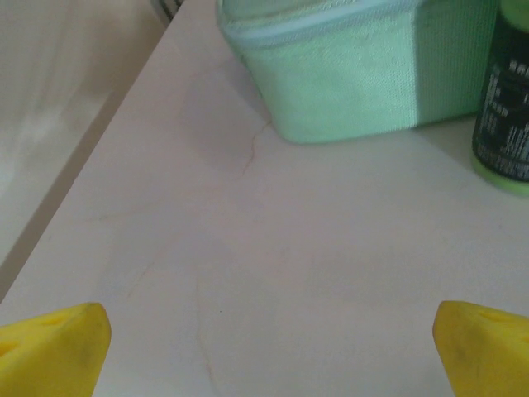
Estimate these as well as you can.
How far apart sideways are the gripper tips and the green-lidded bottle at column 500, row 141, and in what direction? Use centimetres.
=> Right: 9.9 centimetres.
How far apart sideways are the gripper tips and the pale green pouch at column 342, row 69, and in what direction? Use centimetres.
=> Right: 3.7 centimetres.
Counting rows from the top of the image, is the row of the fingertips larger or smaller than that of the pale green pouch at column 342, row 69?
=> Larger.
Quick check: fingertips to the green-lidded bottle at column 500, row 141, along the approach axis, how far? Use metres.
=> About 0.066 metres.
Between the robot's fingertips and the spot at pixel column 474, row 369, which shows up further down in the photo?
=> The spot at pixel column 474, row 369.
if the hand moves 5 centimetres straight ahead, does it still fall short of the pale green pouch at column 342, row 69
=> Yes.
